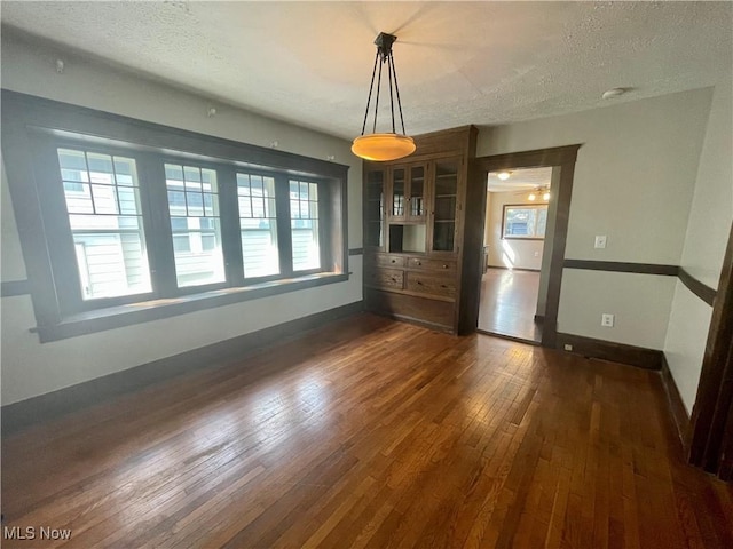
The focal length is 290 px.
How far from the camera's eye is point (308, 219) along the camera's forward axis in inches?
157

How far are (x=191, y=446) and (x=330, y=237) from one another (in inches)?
117

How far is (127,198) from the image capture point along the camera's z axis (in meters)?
2.47

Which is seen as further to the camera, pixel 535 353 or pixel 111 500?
pixel 535 353

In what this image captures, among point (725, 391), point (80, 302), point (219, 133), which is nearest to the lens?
point (725, 391)

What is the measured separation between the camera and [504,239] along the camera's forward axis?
934cm

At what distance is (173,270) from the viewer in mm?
2768

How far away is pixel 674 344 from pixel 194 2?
4.13 meters

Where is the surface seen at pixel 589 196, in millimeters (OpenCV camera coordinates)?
(2276, -802, 2938)

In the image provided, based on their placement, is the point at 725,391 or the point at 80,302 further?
the point at 80,302

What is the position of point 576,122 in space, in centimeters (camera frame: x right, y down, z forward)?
(213, -154, 291)

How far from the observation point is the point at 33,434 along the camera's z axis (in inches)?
74.7

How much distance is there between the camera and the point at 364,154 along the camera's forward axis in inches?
73.3

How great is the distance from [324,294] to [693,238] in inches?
146

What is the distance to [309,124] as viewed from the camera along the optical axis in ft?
10.9

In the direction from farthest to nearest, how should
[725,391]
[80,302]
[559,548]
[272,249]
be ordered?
1. [272,249]
2. [80,302]
3. [725,391]
4. [559,548]

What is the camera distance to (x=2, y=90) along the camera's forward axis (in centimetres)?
177

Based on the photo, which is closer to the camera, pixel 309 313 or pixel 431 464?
pixel 431 464

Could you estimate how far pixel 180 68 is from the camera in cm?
210

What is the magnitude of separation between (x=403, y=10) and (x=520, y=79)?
4.08ft

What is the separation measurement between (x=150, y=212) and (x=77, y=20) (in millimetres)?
1330

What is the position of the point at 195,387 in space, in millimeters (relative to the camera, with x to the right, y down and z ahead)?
(-1468, 967, 2465)

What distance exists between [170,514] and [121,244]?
7.01ft
